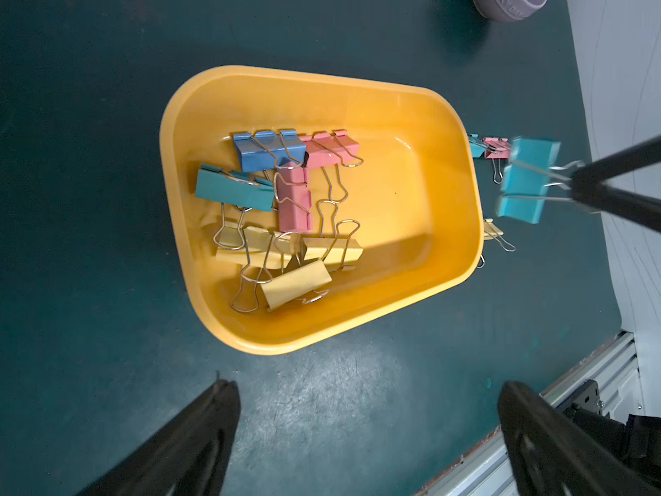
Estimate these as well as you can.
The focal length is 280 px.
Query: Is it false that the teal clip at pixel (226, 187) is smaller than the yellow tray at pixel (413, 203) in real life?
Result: No
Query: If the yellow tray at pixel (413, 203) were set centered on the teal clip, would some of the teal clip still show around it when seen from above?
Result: No
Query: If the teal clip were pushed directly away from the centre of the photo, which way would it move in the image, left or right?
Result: Left
